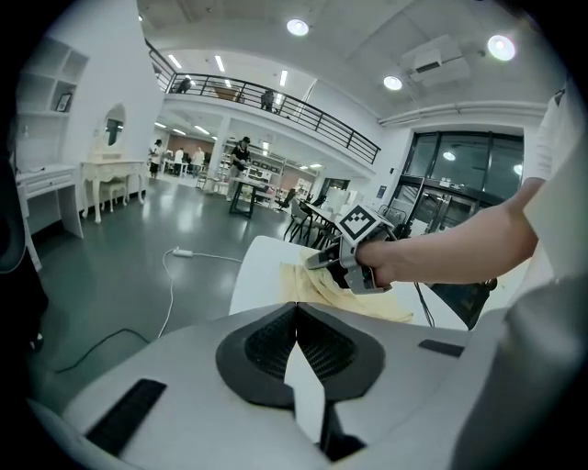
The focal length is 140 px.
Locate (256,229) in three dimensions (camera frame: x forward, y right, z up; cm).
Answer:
(257.0, -72.6, 8.5)

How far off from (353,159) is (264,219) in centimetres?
384.1

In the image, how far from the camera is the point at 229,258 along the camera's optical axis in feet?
5.004

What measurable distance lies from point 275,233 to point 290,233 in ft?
1.474

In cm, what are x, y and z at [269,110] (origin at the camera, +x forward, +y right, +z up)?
(370.7, -85.6, 417.0)

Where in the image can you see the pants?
[316,286]

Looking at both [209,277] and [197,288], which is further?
[209,277]

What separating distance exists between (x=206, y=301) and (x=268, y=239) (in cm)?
85.5

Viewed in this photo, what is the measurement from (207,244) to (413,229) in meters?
4.817

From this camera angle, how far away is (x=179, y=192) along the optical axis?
9.772 ft

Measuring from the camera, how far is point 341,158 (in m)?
4.370

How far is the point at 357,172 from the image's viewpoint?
15.654 feet

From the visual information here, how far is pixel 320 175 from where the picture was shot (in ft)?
23.355

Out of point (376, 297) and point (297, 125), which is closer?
point (376, 297)

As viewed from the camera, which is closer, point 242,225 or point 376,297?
point 376,297

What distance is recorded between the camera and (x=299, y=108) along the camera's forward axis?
11.922 ft

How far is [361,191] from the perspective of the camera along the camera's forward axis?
531.3 cm

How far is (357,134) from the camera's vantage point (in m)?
4.163
